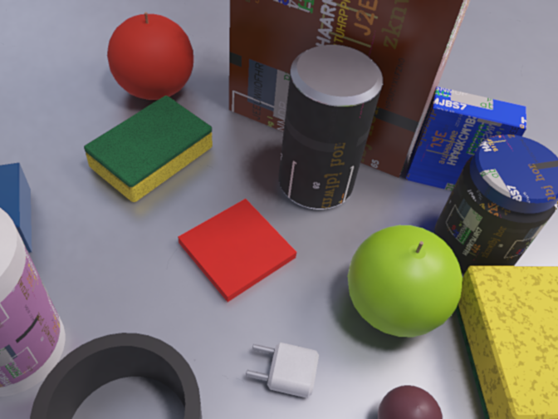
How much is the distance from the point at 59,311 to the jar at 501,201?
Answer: 12.5 inches
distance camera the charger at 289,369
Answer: 14.6 inches
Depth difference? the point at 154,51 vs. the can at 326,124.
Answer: 3.7 inches
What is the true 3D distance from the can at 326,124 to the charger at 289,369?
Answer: 6.7 inches
